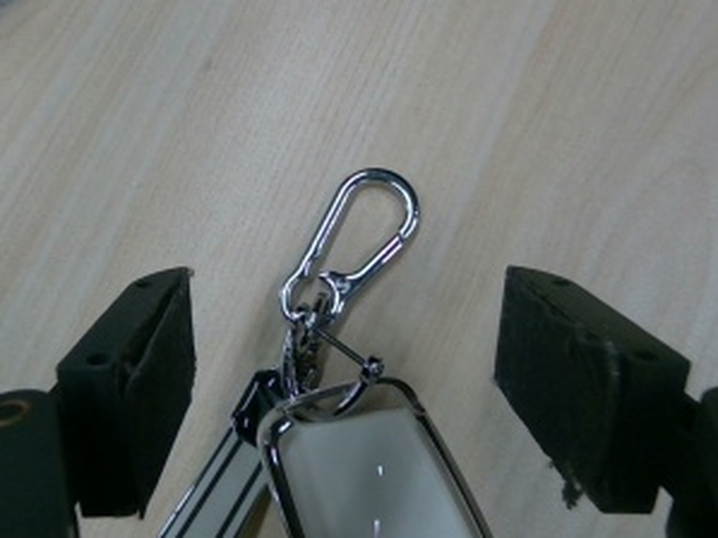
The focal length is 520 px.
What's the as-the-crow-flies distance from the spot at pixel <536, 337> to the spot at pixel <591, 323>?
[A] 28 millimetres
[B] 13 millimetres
[B]
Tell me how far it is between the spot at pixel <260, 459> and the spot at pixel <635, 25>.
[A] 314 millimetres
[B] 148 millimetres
[B]
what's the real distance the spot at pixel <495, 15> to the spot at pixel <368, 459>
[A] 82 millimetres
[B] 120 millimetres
[B]
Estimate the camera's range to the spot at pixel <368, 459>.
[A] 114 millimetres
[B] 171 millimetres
[A]
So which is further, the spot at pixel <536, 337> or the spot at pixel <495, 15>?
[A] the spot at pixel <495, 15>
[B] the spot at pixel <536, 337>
[A]
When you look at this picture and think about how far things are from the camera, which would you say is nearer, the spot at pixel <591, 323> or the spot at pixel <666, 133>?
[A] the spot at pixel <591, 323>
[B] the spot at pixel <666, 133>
[A]
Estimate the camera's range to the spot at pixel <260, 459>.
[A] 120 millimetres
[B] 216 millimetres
[A]
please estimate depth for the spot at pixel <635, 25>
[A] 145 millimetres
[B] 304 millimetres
[A]
